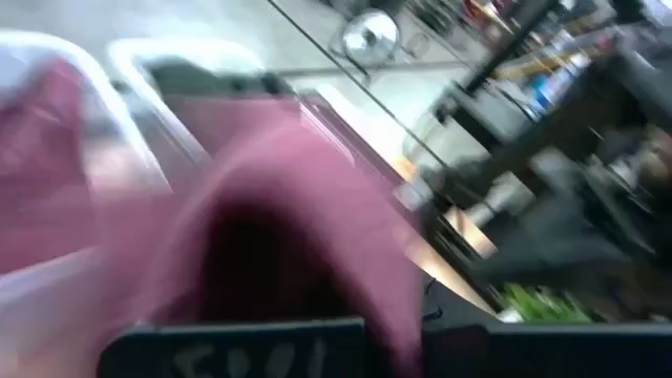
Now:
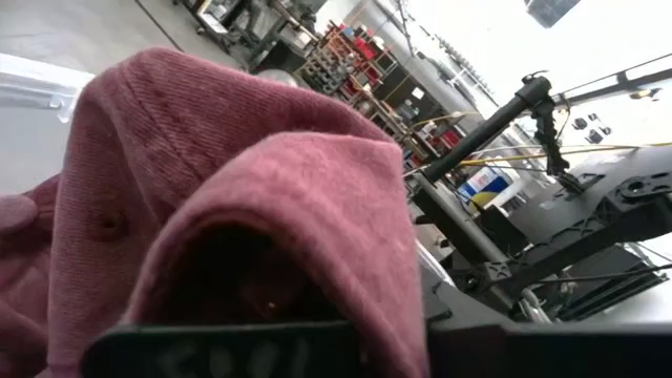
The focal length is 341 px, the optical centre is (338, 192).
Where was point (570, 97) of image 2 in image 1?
out of view
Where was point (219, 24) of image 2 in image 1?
out of view
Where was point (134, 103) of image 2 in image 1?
out of view
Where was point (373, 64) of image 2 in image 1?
out of view
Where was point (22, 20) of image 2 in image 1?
[163, 19]
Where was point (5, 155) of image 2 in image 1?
out of view
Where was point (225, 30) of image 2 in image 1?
out of view
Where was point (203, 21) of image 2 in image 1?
out of view
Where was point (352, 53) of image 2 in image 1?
out of view
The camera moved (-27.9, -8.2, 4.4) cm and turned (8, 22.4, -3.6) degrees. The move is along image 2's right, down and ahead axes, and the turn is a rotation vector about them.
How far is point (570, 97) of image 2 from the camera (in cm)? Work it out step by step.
Same point in image 1: out of view, so can't triangulate
Depth by eye: about 317.8 cm
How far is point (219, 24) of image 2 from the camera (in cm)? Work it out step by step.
Same point in image 1: out of view, so can't triangulate
Depth by eye: about 365.5 cm
